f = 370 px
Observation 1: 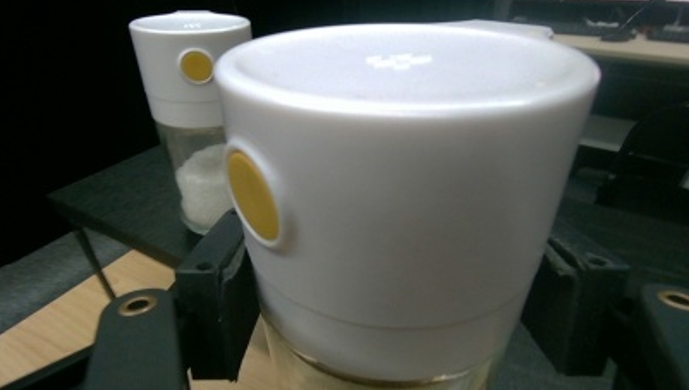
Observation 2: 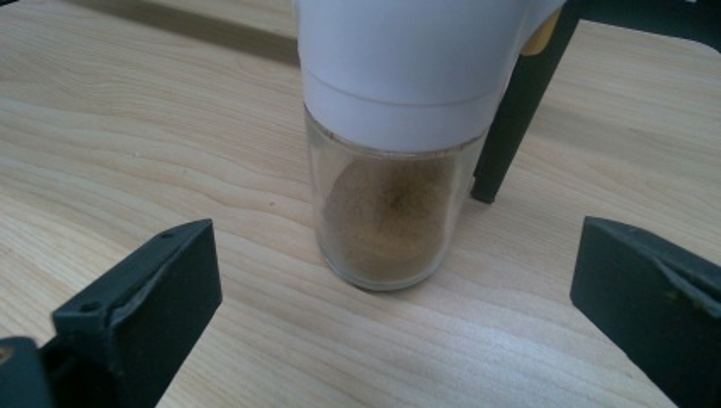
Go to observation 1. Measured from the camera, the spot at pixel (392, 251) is 51 mm away.
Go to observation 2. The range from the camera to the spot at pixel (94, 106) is 210 mm.
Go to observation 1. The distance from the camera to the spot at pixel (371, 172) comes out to 45 mm.
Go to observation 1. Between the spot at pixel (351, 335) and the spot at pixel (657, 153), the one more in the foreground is the spot at pixel (351, 335).
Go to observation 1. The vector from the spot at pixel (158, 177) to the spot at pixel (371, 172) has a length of 272 mm.
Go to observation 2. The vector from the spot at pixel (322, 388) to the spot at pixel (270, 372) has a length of 19 mm.
